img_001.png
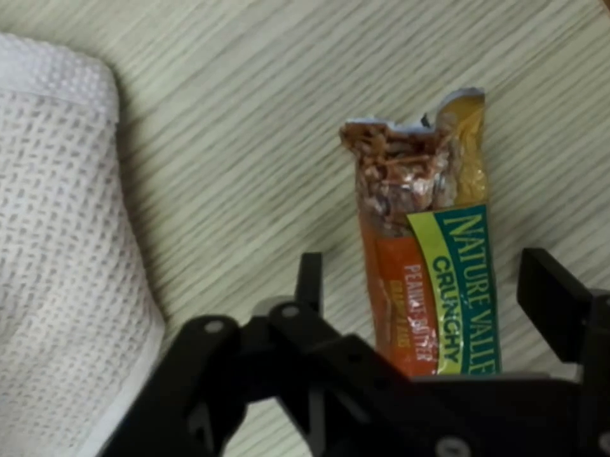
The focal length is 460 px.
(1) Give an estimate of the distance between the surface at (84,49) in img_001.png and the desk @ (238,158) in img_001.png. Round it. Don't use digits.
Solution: six centimetres
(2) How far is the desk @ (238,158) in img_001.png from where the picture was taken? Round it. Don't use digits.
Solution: seventeen centimetres
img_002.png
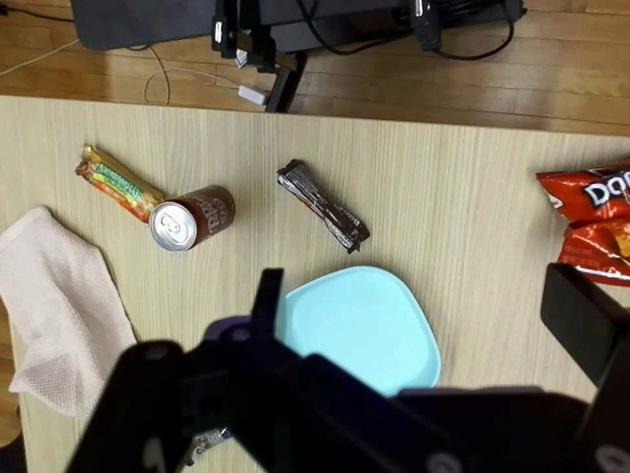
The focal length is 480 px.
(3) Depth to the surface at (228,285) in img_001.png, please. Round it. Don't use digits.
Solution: eighteen centimetres
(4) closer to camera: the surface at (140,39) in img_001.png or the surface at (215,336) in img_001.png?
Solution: the surface at (215,336) in img_001.png
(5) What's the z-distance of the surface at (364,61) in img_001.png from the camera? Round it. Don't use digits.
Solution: sixteen centimetres
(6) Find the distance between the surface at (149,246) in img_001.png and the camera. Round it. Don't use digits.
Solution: eighteen centimetres
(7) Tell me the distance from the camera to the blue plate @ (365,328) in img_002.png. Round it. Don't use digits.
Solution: fifty-nine centimetres
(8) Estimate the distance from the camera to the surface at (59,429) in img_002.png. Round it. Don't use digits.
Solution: seventy-five centimetres
